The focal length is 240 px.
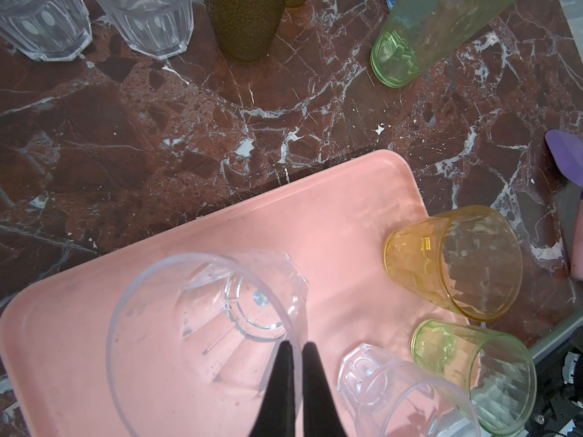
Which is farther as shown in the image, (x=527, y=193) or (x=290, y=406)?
(x=527, y=193)

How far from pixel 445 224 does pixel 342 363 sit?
16.2 cm

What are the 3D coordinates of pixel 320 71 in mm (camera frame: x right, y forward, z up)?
(34, 275, 155)

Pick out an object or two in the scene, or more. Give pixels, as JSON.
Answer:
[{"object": "clear faceted glass", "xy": [220, 321]}]

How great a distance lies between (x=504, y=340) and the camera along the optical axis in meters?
0.20

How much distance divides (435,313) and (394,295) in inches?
2.25

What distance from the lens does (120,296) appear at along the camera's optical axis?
0.702 ft

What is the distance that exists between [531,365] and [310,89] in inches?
12.57

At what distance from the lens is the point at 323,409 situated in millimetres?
63

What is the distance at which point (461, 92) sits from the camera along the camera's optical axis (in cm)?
31.4

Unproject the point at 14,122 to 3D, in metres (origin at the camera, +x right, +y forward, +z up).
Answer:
(-0.227, 0.214, 0.074)

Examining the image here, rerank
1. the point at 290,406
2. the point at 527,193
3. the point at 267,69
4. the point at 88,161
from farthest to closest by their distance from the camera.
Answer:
the point at 527,193
the point at 267,69
the point at 88,161
the point at 290,406

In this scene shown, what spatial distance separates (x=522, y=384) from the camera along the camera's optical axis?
0.20m

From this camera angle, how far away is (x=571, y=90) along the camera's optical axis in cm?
36.1

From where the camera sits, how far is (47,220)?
0.21 metres

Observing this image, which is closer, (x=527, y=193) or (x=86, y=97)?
(x=86, y=97)

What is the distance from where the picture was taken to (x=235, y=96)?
0.25 metres

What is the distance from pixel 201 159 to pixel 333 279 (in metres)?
0.17
